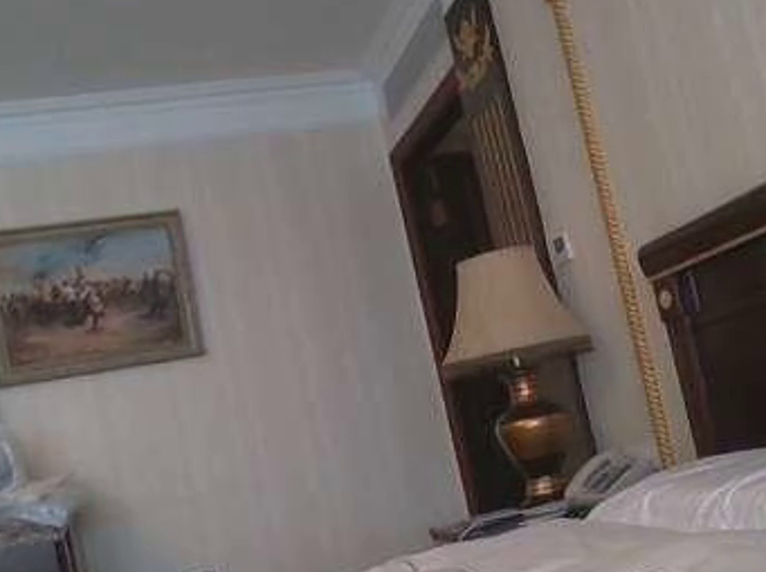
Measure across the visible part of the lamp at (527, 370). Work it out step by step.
True size ≈ 59.5 cm
Endpoints: (463, 261), (568, 441)
Apparent size = sqrt((568 - 463)^2 + (441 - 261)^2) = 208 px
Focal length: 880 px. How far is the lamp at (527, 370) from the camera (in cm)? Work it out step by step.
Distance from the camera = focal length * true size / apparent size = 880 * 59.5 / 208 = 251.7 cm
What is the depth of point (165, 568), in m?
3.48
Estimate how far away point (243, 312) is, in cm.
366.9
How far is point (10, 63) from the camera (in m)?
3.18
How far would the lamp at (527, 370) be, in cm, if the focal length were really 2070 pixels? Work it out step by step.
Distance from the camera = focal length * true size / apparent size = 2070 * 59.5 / 208 = 592.1 cm
